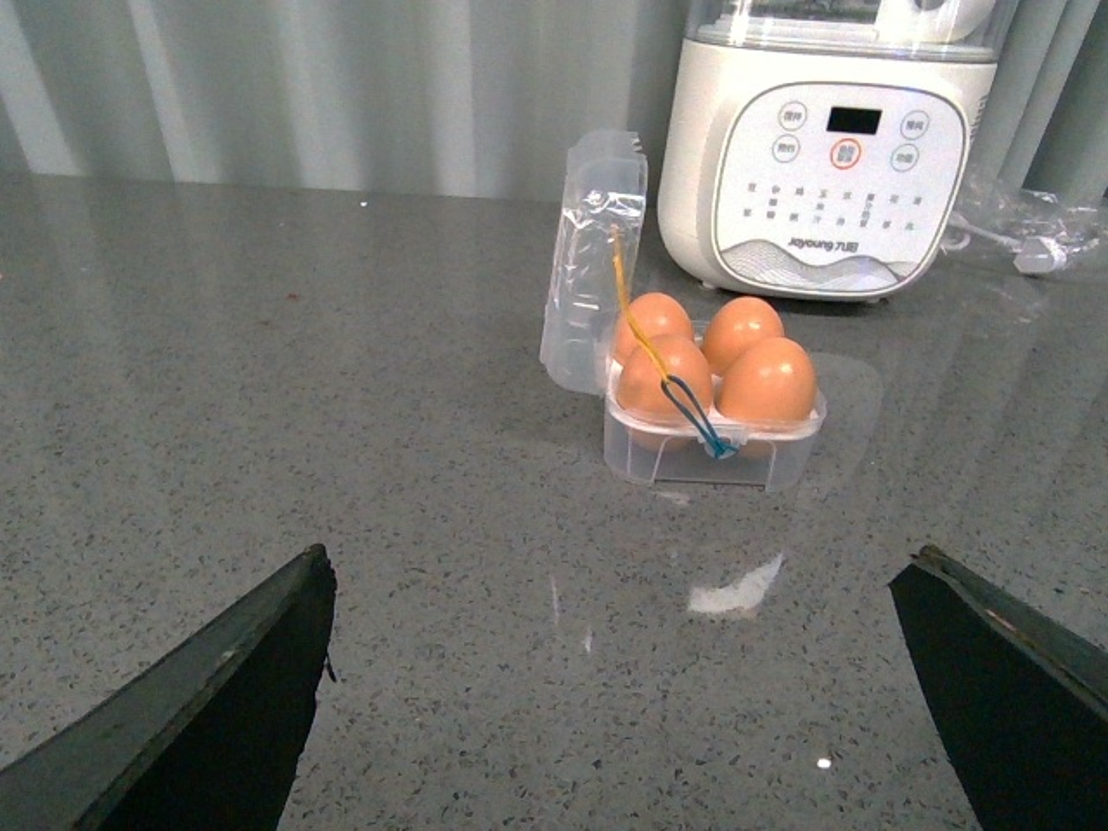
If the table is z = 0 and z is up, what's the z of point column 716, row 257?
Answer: 4.0 centimetres
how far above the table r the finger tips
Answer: 11.9 centimetres
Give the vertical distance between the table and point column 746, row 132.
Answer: 12.1 centimetres
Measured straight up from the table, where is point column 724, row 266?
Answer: 3.5 centimetres
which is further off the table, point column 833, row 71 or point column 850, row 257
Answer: point column 833, row 71
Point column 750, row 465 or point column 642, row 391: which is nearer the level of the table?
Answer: point column 750, row 465
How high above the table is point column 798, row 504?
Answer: 0.0 centimetres
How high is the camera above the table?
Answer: 19.2 centimetres
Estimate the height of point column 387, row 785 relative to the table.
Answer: 0.0 centimetres
